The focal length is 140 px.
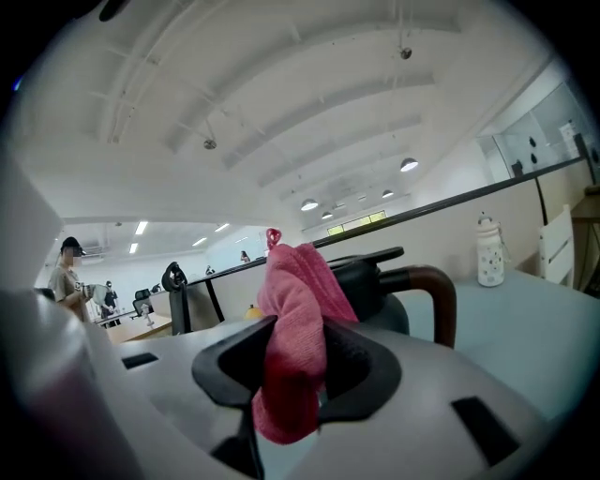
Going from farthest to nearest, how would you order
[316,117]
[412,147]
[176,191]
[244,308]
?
[412,147], [316,117], [176,191], [244,308]

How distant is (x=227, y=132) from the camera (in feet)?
7.296

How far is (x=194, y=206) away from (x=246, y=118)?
198.4 centimetres

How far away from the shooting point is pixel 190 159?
2.202m

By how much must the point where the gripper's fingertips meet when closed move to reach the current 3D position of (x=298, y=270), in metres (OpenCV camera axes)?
(0.006, -0.032, 0.004)

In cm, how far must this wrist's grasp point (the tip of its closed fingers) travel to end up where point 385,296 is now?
9.4

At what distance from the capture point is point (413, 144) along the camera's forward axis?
10.942 ft

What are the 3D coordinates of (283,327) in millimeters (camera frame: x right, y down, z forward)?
(-10, 54, 83)

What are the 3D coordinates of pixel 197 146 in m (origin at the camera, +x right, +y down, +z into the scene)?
(-2.018, -1.926, 2.097)

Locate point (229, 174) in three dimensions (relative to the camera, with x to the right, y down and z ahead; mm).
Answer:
(-1807, -1782, 3198)

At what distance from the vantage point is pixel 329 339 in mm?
80

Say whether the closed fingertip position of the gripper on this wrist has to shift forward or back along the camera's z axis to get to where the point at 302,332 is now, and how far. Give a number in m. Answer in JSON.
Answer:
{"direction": "back", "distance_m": 0.027}

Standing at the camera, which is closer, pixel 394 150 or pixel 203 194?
pixel 203 194

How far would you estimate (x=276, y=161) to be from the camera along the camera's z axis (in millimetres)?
3649

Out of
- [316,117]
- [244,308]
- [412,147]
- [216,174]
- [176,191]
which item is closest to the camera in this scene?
[244,308]

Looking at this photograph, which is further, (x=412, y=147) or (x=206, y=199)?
(x=412, y=147)

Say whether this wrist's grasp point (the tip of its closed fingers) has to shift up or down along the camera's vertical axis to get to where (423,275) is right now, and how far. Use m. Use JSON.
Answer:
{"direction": "up", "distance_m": 0.026}

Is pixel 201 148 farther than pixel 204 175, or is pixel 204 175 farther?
pixel 204 175

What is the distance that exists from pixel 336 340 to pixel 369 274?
0.225 ft

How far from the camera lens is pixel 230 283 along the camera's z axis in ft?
2.170

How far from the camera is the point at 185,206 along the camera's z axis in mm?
2144

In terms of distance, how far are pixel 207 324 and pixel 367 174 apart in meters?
6.098

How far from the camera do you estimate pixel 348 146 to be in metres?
3.490

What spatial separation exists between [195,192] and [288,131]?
7.942 feet

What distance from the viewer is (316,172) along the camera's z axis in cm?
439.9

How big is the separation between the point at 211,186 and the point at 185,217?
990 mm

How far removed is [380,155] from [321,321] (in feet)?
18.581
